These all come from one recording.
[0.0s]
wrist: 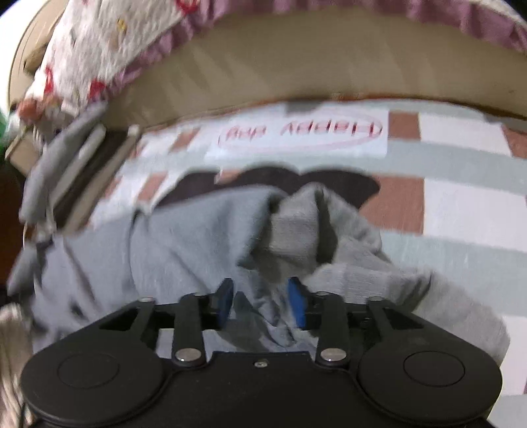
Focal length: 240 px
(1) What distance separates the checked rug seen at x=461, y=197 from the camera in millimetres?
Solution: roughly 186 millimetres
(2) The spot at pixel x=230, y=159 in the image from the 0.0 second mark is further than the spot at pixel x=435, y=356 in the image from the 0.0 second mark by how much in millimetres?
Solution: roughly 325 millimetres
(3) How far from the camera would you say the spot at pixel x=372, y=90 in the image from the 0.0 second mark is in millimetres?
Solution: roughly 304 millimetres
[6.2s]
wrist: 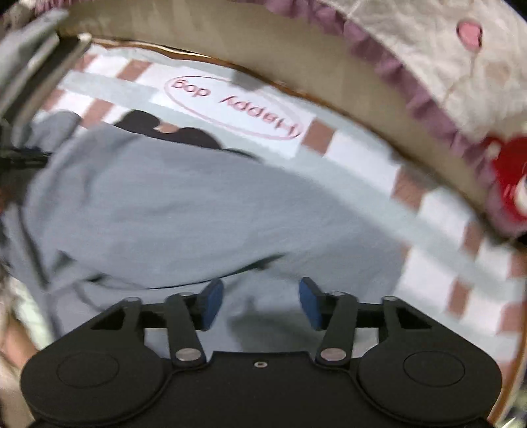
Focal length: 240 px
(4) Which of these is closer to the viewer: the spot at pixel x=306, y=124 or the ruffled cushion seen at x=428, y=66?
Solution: the ruffled cushion seen at x=428, y=66
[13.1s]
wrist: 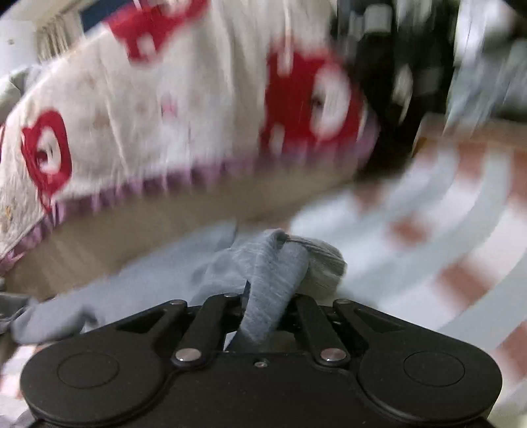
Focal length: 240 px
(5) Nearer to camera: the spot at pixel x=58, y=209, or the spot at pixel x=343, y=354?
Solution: the spot at pixel x=343, y=354
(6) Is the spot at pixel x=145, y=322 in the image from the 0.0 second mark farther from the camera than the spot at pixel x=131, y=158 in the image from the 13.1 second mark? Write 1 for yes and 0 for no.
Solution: 0
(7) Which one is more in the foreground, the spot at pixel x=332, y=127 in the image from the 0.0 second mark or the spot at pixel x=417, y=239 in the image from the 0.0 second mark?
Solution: the spot at pixel x=417, y=239 in the image from the 0.0 second mark
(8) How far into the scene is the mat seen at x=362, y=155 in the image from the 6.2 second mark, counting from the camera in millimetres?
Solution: roughly 373 millimetres
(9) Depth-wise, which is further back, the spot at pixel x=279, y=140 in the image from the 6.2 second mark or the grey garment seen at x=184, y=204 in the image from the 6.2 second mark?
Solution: the spot at pixel x=279, y=140 in the image from the 6.2 second mark
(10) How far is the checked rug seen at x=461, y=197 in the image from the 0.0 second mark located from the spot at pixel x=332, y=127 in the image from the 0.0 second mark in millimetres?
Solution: roughly 201 millimetres
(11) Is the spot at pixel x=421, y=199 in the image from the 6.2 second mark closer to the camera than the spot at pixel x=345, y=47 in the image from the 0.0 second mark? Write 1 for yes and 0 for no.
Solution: 0
